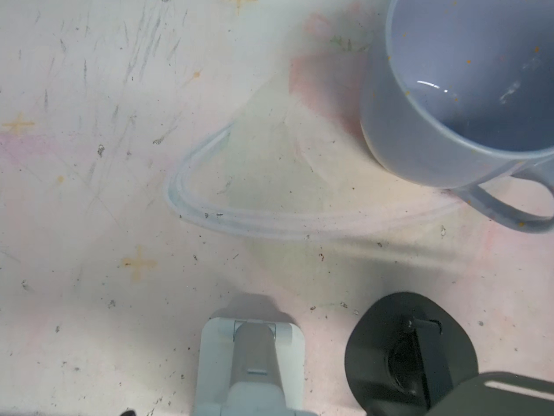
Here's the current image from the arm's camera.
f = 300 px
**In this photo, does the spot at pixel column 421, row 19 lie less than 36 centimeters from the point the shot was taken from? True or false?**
True.

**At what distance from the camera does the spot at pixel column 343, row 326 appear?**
Approximately 19.5 centimeters.

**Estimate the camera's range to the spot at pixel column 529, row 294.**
Approximately 21.7 centimeters.

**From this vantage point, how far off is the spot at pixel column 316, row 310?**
Approximately 19.6 centimeters.

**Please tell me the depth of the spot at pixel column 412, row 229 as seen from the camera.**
Approximately 22.2 centimeters.

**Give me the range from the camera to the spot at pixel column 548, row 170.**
Approximately 16.3 centimeters.

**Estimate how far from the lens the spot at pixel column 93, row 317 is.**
Approximately 17.8 centimeters.

